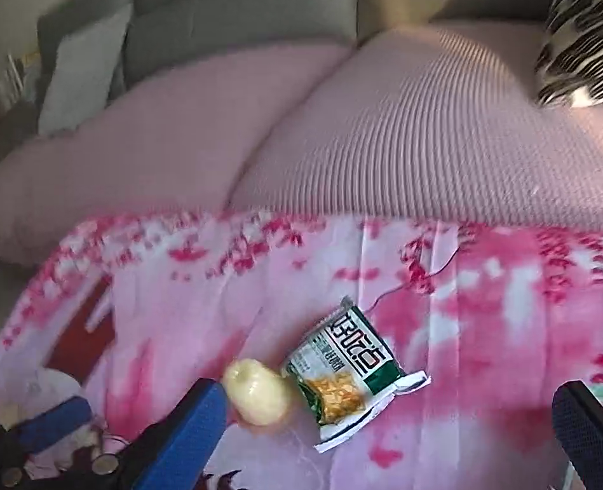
From the viewpoint of this photo, pixel column 286, row 481 is 7.4 inches away.
From pixel column 203, row 174 to pixel column 135, row 46 it is 32.4 inches.
The segment joining pixel column 442, row 19 and pixel column 221, row 75 has a length of 17.6 inches.
Along the camera's viewing axis, pixel column 135, row 46 is 39.6 inches out.
The depth of pixel column 221, row 75 is 29.0 inches.
Pixel column 344, row 277 sits deeper in the scene than pixel column 581, row 339, by 3.7 inches.
